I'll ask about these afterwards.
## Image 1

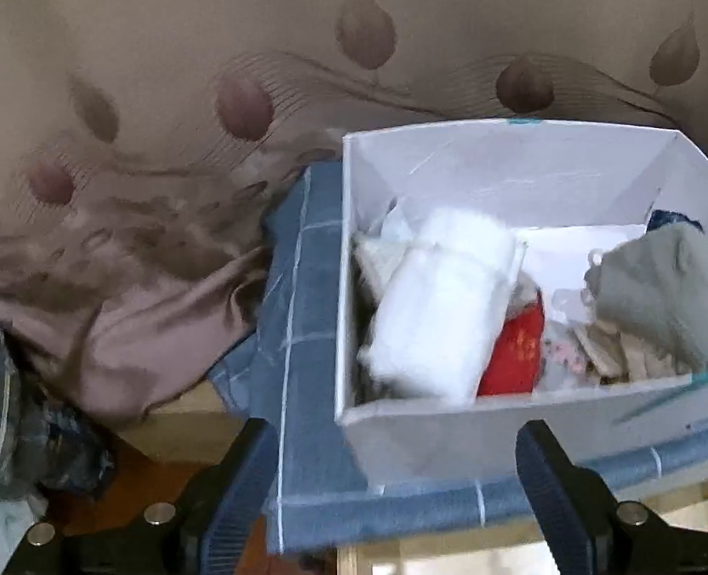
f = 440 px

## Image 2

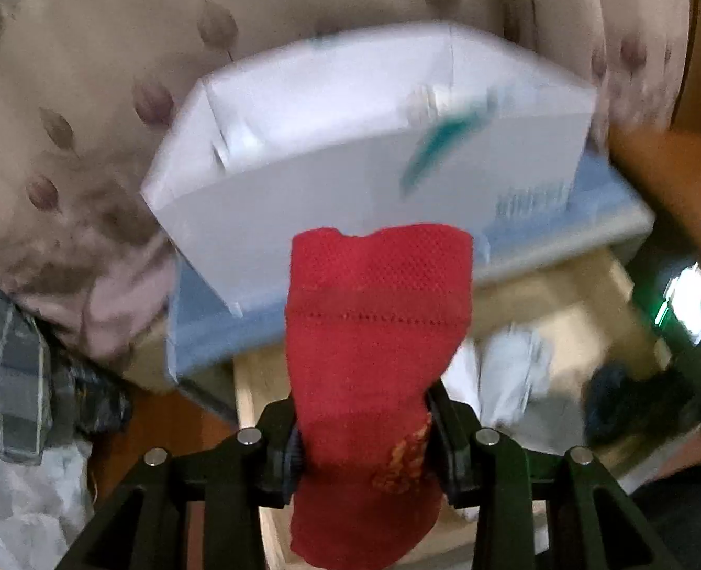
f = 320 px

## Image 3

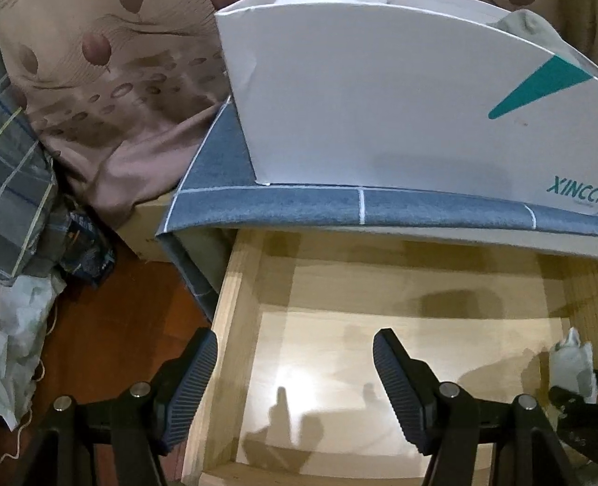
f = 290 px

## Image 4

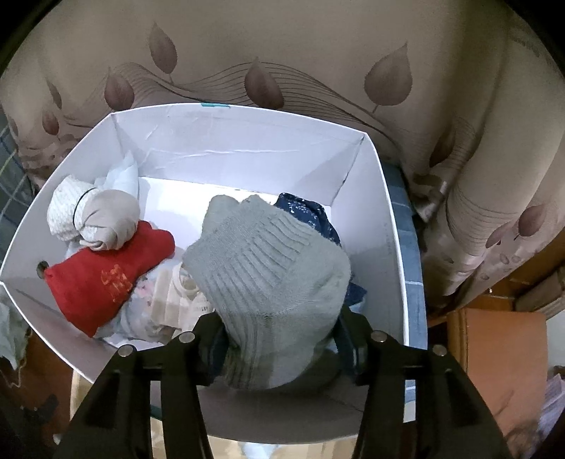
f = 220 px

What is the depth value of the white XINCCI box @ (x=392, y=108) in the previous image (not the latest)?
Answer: Looks like 13.1 centimetres.
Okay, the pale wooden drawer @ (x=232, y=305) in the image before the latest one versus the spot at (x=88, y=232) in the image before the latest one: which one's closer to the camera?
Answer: The pale wooden drawer @ (x=232, y=305) in the image before the latest one is nearer the lens.
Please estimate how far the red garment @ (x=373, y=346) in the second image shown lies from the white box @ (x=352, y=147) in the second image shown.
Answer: Best guess: 11.1 centimetres.
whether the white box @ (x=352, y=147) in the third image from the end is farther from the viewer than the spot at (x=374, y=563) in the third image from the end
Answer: yes
